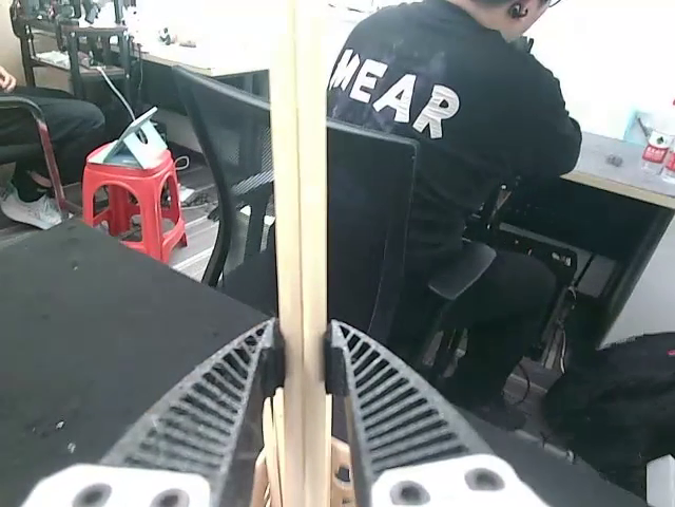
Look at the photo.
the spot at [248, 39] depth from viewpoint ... 174 centimetres
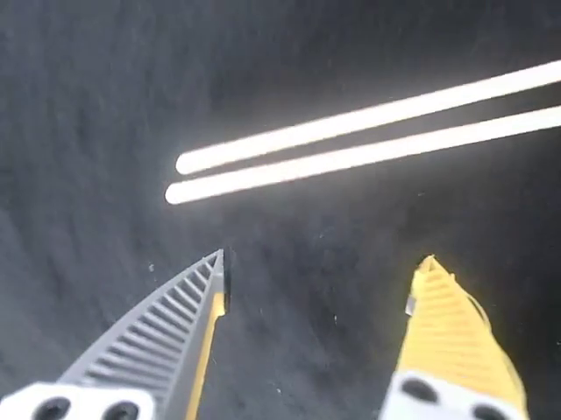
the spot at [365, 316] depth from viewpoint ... 15 centimetres
